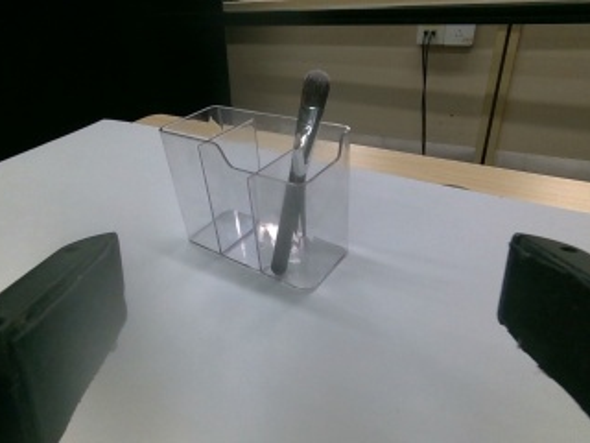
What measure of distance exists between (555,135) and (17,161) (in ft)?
4.730

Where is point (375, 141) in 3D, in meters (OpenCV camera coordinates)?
(0.315, -0.318, 1.603)

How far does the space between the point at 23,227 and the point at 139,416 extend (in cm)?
26.6

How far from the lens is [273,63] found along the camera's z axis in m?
1.593

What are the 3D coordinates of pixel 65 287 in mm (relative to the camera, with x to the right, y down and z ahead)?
(-39, 11, 66)

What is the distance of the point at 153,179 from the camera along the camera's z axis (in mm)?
442

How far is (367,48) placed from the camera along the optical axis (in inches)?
55.61

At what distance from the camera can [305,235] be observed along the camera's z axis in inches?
9.95

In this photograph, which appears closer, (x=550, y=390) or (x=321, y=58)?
(x=550, y=390)

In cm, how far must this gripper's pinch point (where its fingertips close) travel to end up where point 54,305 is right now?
6.6

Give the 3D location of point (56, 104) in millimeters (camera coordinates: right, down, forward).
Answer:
(-546, -268, 886)

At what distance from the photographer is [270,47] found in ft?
5.139

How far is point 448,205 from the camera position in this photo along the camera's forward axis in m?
0.359

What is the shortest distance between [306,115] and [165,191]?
0.214m

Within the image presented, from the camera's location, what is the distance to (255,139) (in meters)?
0.311

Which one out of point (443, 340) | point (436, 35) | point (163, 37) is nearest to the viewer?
point (443, 340)

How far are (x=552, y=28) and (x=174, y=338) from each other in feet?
4.504

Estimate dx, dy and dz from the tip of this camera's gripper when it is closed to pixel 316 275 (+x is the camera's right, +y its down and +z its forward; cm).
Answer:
(1.1, 3.1, 16.5)

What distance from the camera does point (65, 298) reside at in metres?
0.066

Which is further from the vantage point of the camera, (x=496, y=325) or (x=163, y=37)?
(x=163, y=37)

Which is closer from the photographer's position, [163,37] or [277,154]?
[277,154]

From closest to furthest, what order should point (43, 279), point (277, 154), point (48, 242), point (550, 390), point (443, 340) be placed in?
point (43, 279) → point (550, 390) → point (443, 340) → point (277, 154) → point (48, 242)

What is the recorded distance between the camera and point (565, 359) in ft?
0.251

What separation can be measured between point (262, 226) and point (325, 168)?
0.058 metres

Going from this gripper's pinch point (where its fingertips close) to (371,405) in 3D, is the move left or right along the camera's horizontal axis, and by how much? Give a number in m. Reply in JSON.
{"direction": "right", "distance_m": 0.036}

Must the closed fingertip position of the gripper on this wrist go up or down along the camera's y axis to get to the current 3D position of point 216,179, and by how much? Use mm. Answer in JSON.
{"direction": "up", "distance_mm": 35}

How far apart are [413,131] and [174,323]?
1.391m
